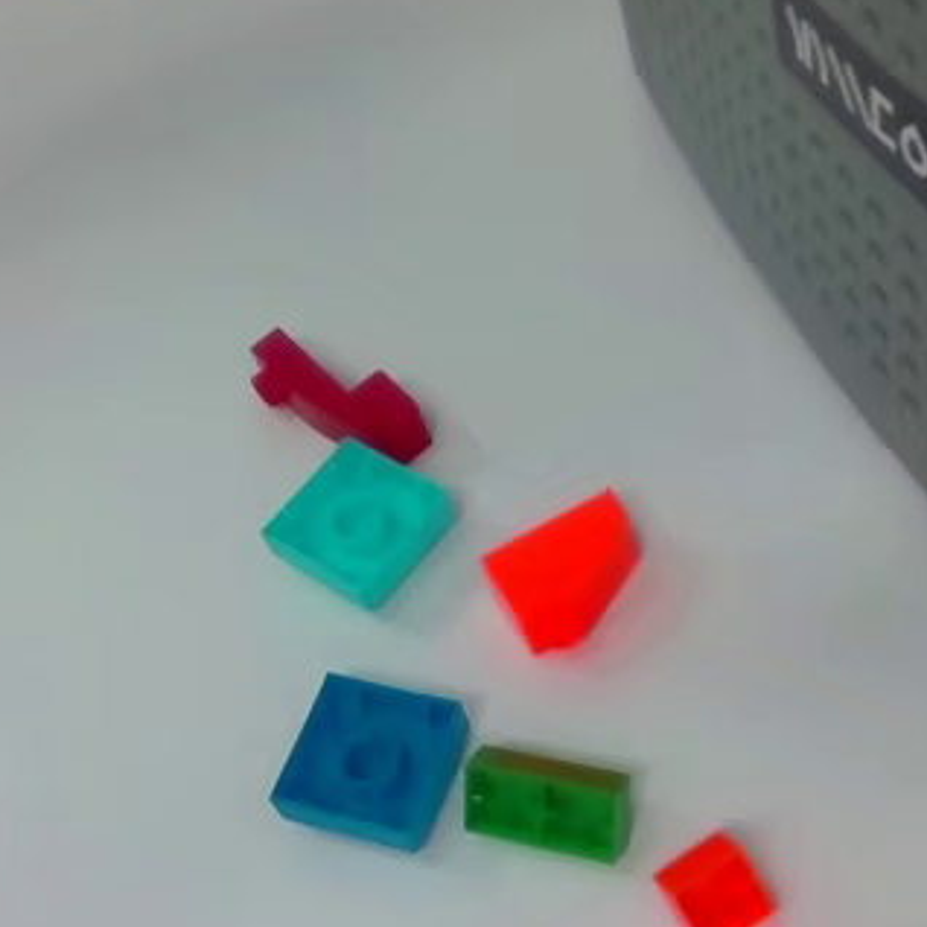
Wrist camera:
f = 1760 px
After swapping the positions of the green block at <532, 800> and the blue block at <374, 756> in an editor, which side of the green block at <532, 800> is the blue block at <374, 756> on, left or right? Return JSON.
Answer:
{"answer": "right"}
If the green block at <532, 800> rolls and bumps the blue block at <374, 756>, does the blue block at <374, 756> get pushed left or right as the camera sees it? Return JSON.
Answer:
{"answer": "left"}
